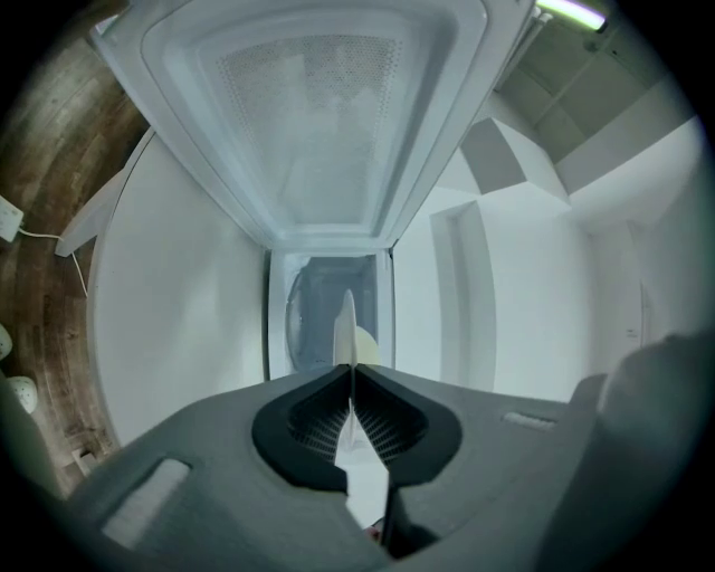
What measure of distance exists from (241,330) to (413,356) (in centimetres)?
62.9

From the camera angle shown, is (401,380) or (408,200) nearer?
(401,380)

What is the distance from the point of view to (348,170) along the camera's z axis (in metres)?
0.151

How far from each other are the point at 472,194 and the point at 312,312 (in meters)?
0.771

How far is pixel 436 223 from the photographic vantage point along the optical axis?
73.1 centimetres

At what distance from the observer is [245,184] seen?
0.144 metres

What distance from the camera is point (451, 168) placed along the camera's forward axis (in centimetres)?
57.1

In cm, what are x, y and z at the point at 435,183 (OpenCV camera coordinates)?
(8.4, -10.4, 15.1)

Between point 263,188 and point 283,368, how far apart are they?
30.0cm

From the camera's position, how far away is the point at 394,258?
323 mm

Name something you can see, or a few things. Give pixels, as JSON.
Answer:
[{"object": "plate", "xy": [346, 329]}]

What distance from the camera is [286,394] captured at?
66mm

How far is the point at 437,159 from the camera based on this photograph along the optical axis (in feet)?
0.400

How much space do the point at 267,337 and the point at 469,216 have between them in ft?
2.854

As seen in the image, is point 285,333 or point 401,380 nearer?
point 401,380

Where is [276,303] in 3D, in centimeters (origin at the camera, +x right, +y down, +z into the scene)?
(-14.7, 3.8, 29.9)

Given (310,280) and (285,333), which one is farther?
(310,280)

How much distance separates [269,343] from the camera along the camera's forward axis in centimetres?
28.7
